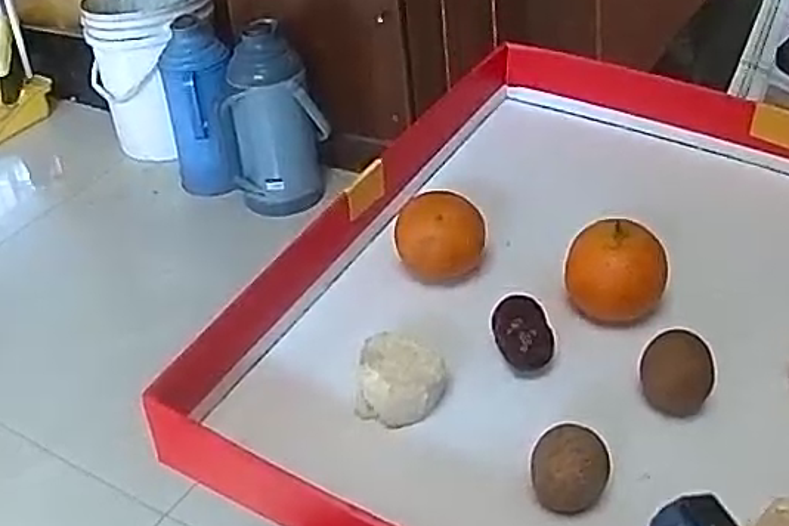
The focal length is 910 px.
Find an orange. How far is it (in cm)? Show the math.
Position in the image: (618, 271)
Endpoints: (616, 217), (616, 324)
Size in pixels = 324 - 217 = 107 px
Physical size ≈ 3.5 cm
Distance from the camera = focal length * physical size / size in pixels = 910 * 3.5 / 107 = 29.8 cm
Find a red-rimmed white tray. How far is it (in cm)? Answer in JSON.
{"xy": [766, 204], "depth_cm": 33.7}
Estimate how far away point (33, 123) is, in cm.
236.7
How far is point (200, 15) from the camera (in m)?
1.867
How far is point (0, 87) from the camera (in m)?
2.339
